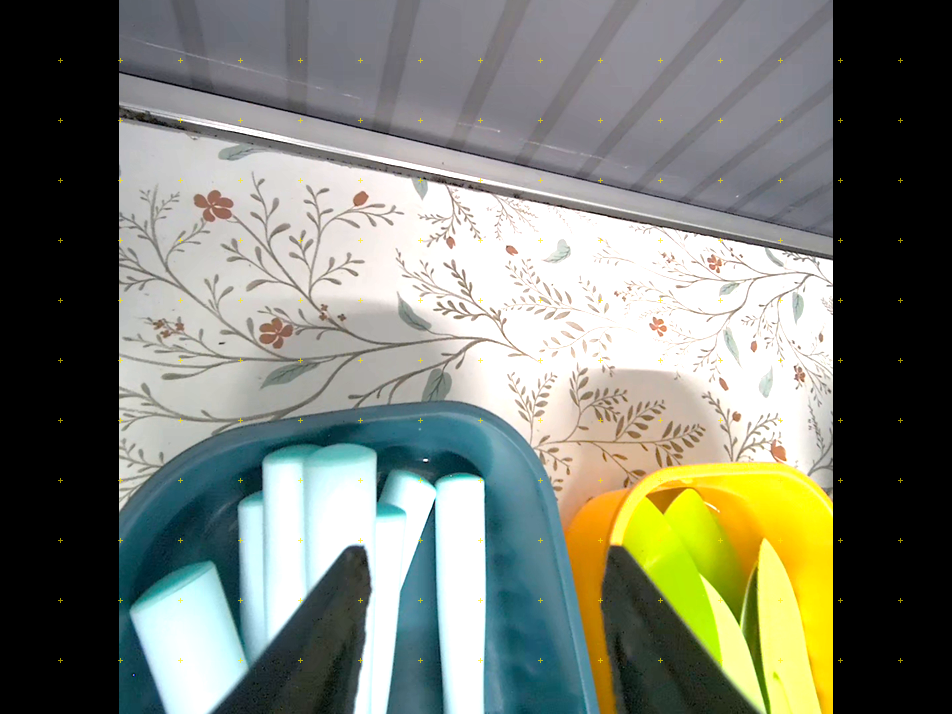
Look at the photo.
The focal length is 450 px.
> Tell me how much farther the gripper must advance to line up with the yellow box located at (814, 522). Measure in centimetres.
11.5cm.
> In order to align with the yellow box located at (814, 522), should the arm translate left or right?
Right.
